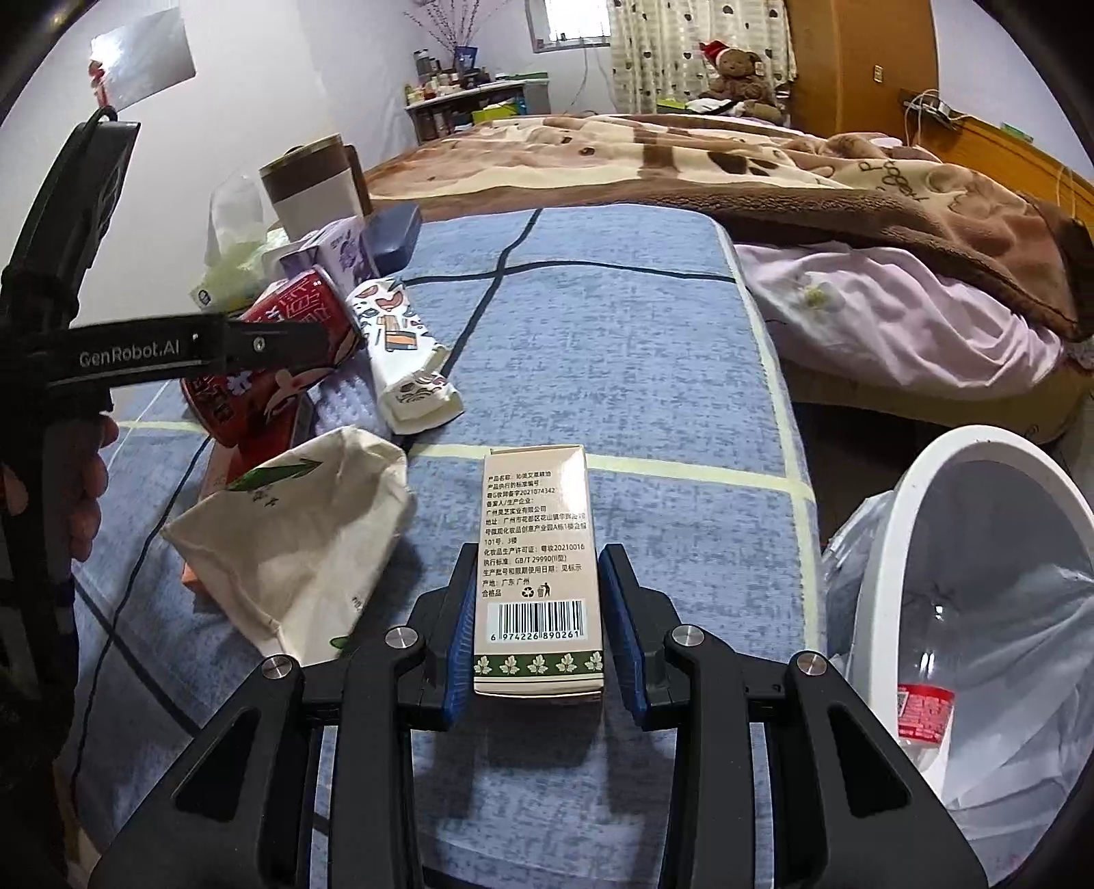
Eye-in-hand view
[INFO] width across the beige cardboard box at (x=537, y=513) (mm): 30
[INFO] the white bin at (x=872, y=587) or the can at (x=287, y=308) farther away: can
[INFO] the cream bag at (x=300, y=539) camera distance (mm): 129
[INFO] depth at the beige cardboard box at (x=537, y=513) (mm): 109
